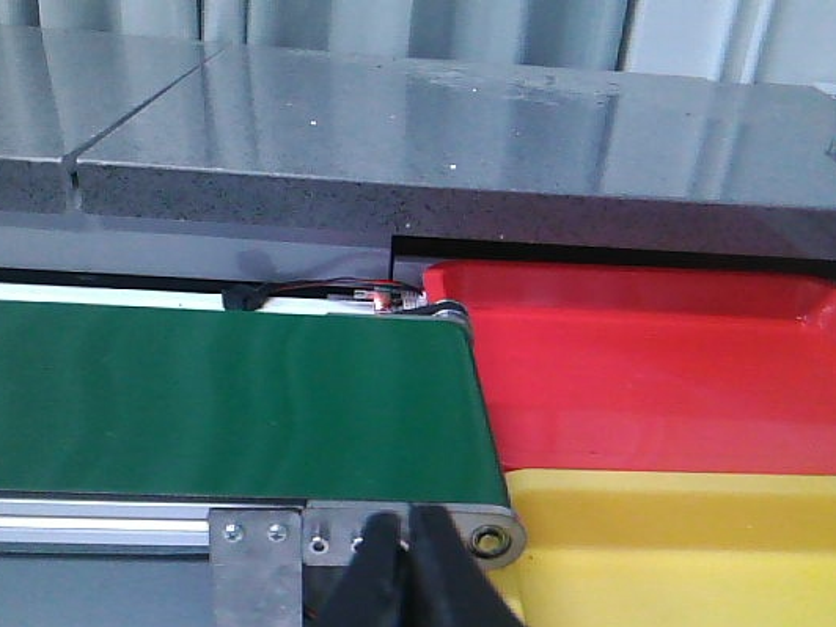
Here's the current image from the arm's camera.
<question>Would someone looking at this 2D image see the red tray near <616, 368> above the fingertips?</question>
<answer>Yes.</answer>
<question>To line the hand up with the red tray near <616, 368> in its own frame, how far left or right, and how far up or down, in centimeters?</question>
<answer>Move 14.7 cm to the right and 12.0 cm down.</answer>
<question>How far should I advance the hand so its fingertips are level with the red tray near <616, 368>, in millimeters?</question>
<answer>About 393 mm along the axis.</answer>
